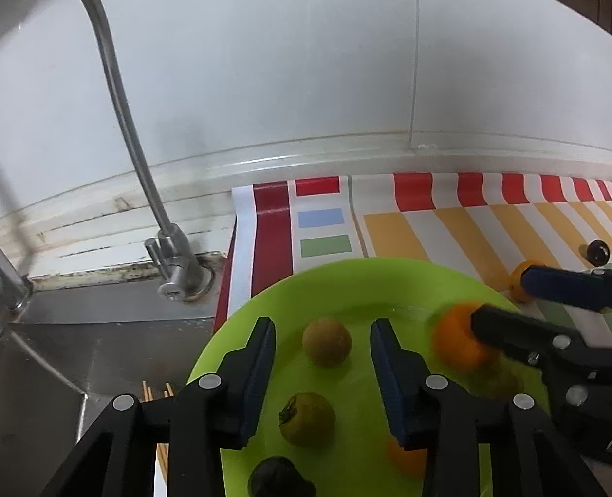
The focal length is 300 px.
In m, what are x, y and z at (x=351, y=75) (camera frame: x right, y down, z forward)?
(0.038, -0.152, 0.228)

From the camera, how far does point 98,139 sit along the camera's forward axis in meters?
0.237

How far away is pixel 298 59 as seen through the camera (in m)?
0.216

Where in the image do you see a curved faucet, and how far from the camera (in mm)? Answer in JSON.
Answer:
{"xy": [132, 138], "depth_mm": 155}

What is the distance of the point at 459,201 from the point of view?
11.07 inches

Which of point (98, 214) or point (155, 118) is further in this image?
point (98, 214)

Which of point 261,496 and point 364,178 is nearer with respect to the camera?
point 261,496

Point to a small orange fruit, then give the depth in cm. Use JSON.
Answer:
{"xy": [404, 455], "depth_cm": 10.4}

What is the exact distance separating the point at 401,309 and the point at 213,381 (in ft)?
0.453

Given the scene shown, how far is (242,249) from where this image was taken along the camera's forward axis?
255 mm

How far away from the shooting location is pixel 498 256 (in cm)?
22.1

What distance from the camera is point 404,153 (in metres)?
0.274

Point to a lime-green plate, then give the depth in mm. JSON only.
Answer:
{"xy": [278, 309], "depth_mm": 185}

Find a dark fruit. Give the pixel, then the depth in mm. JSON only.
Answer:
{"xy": [280, 485], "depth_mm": 98}

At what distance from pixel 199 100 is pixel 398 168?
0.654ft

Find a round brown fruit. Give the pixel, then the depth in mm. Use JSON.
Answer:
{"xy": [326, 340], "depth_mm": 157}

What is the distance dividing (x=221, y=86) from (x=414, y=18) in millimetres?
180

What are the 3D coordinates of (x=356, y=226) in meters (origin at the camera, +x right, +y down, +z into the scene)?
(0.045, -0.020, 0.264)

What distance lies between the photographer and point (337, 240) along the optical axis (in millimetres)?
253

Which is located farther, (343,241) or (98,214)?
(98,214)

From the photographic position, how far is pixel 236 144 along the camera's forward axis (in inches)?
10.47

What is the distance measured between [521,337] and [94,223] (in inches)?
15.20
